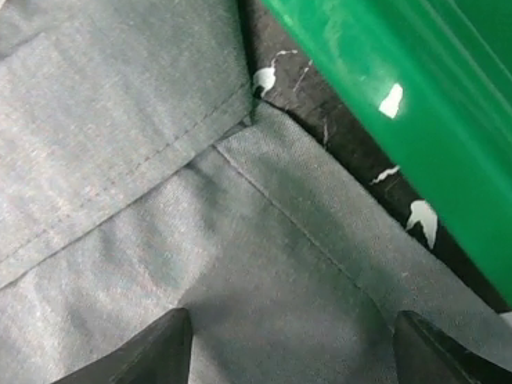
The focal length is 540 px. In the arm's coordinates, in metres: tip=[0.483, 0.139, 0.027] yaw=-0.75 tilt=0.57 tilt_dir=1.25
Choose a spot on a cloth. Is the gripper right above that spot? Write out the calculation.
Cloth: at (85, 146)
Where the gripper would land: (292, 316)
Error right in the picture ≈ -0.054 m
Error up in the picture ≈ 0.047 m
Picture right, in the arm's axes = (cos(yaw), sin(yaw)) = (cos(-0.75), sin(-0.75)) = (0.732, -0.682)
Picture up, in the arm's axes = (-sin(yaw), cos(yaw)) = (0.682, 0.732)
Move = error right × picture right + error up × picture up = -0.054 × (0.732, -0.682) + 0.047 × (0.682, 0.732) = (-0.007, 0.071) m
Goal = tip + move = (0.483, 0.139) + (-0.007, 0.071) = (0.476, 0.210) m
Length of the move = √((-0.007)² + 0.071²) = 0.071 m
Lined up (within 0.02 m)? 0.071 ≥ 0.02, so no
